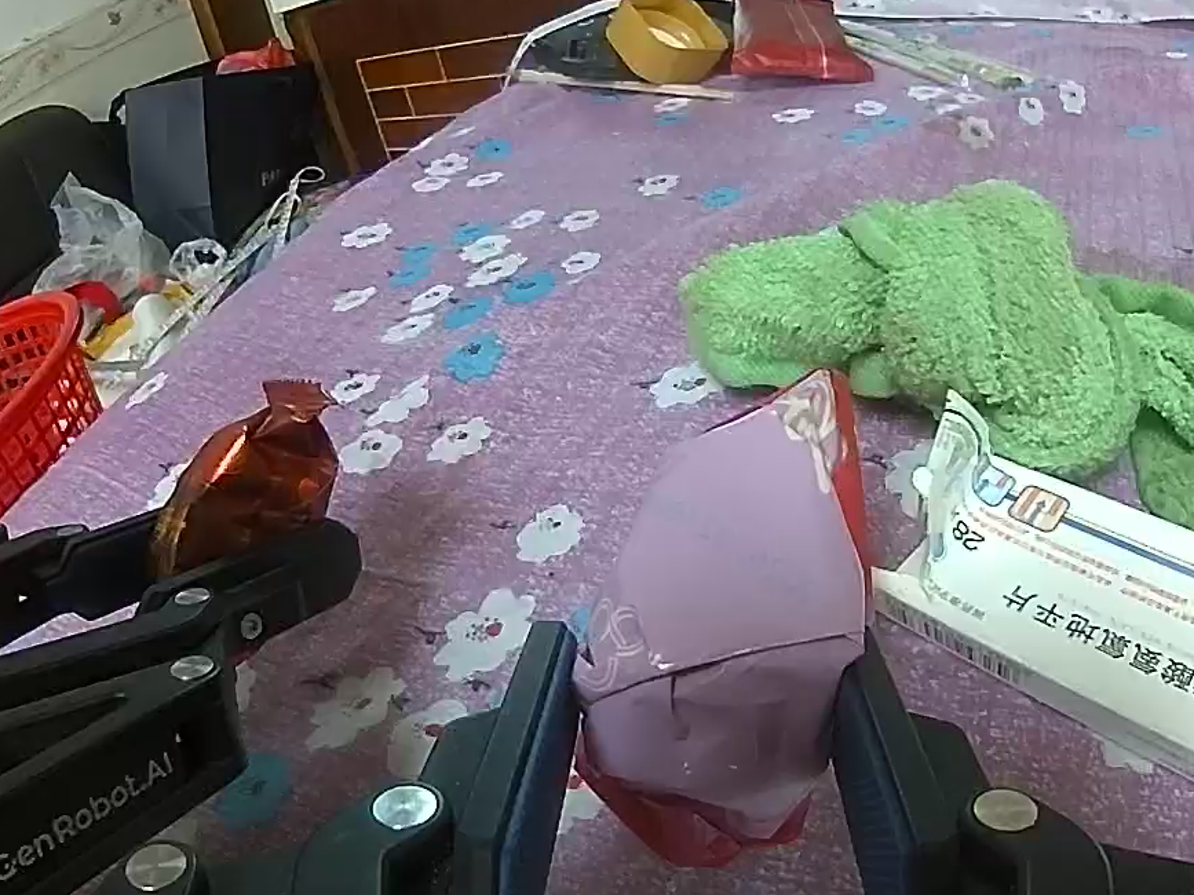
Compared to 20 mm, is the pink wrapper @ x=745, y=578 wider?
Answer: Yep
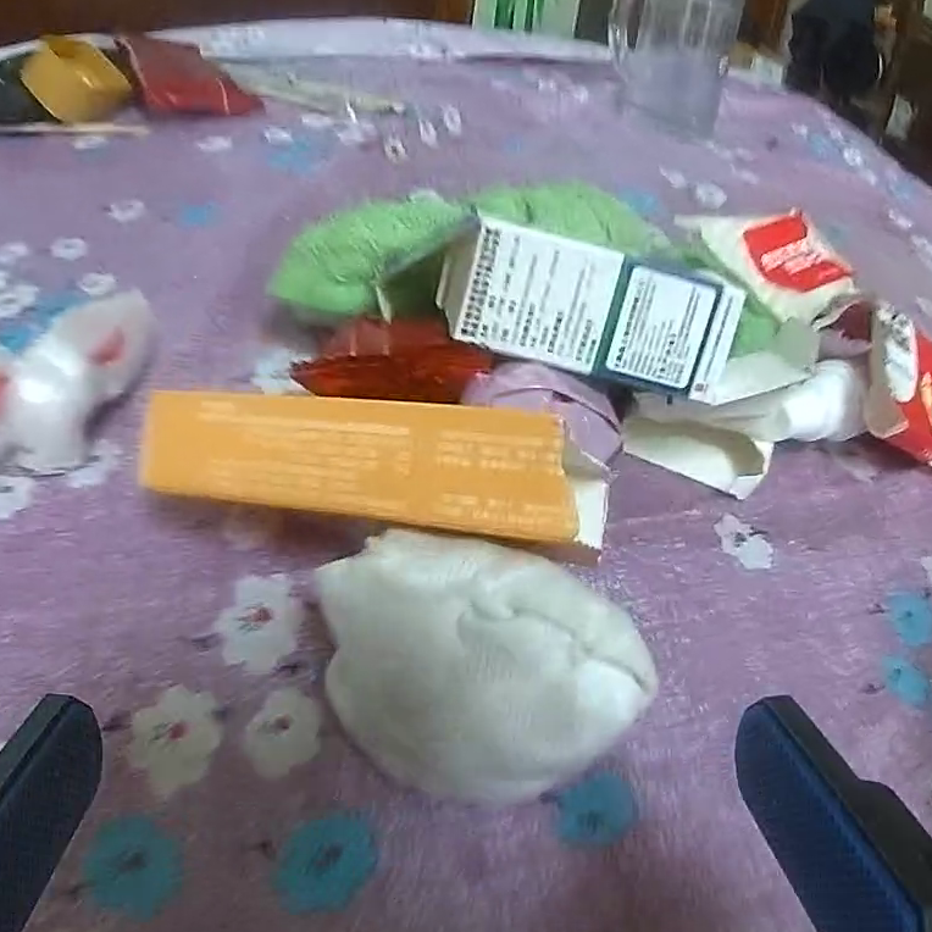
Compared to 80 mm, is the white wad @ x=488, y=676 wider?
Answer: Nope
